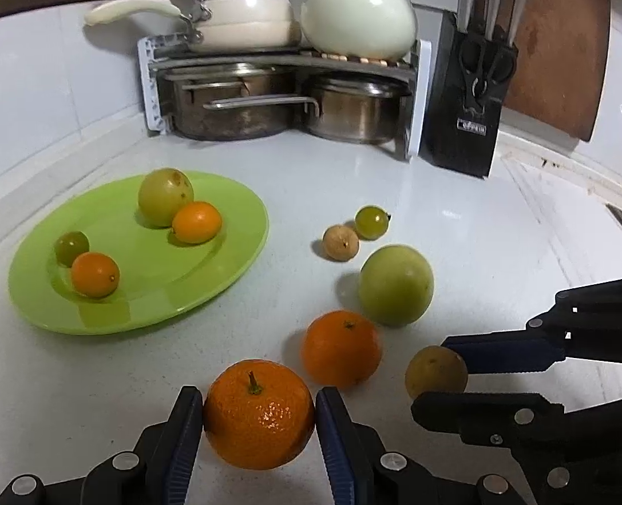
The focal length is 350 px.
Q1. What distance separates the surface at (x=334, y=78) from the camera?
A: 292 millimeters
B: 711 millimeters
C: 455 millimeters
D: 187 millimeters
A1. C

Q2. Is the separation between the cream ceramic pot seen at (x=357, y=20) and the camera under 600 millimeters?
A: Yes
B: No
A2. A

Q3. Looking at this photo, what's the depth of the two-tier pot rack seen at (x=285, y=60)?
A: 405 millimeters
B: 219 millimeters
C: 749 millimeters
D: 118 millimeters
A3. A

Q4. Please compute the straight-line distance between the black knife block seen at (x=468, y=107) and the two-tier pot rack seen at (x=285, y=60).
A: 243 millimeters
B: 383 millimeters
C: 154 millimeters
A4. A

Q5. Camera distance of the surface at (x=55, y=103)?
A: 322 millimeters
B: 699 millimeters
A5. A

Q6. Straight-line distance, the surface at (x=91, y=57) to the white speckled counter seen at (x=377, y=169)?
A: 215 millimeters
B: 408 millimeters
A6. B

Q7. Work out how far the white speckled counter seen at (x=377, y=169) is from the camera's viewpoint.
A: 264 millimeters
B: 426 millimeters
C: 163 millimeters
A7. B

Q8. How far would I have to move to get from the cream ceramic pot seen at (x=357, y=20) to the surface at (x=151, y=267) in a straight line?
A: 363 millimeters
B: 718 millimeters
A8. A

